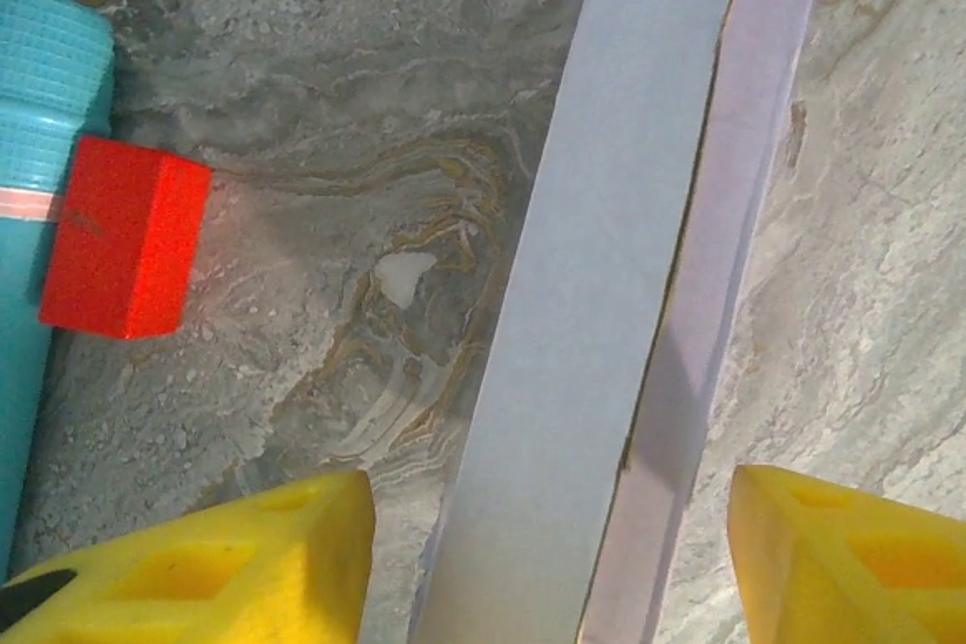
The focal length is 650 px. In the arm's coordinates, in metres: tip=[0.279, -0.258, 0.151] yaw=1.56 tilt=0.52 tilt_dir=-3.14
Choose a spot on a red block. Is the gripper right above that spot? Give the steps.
Red block: at (135, 204)
Spot straight below the gripper: (552, 388)
Gap right in the image ~ -0.129 m
Gap up in the image ~ 0.061 m
Image right, in the arm's axes = (cos(yaw), sin(yaw)) = (cos(1.56), sin(1.56)) = (0.011, 1.000)
Image up, in the arm's axes = (-sin(yaw), cos(yaw)) = (-1.000, 0.011)
Move = gap right * image right + gap up * image up = -0.129 * (0.011, 1.000) + 0.061 * (-1.000, 0.011) = (-0.062, -0.128) m
Goal = tip + move = (0.279, -0.258) + (-0.062, -0.128) = (0.217, -0.386) m
Distance to move = sqrt((-0.062)**2 + (-0.128)**2) = 0.142 m
Lined up (within 0.02 m)? 0.142 >= 0.02, so no
